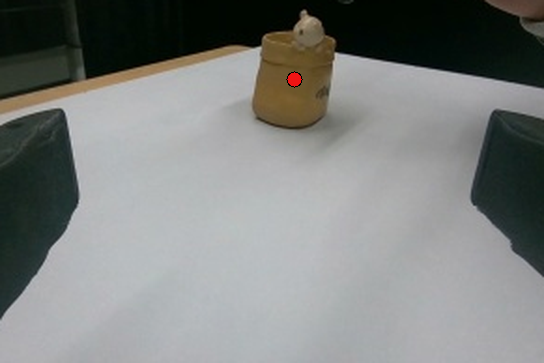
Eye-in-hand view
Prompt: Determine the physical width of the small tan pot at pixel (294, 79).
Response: about 7.0 cm

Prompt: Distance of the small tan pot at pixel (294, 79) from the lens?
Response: about 37.3 cm

